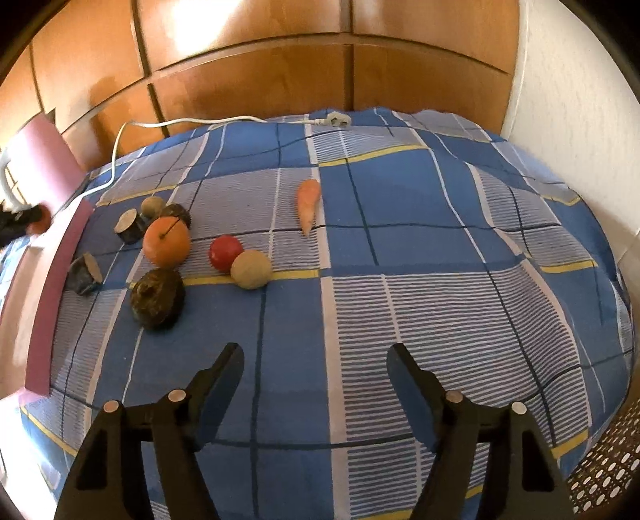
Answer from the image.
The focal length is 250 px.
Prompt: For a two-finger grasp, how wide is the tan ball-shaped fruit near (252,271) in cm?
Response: About 2.7 centimetres

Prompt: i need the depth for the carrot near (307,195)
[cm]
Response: About 20.1 centimetres

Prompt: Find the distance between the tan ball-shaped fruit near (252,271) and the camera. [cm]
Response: About 15.1 centimetres

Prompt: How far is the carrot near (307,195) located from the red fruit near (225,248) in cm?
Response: About 8.5 centimetres

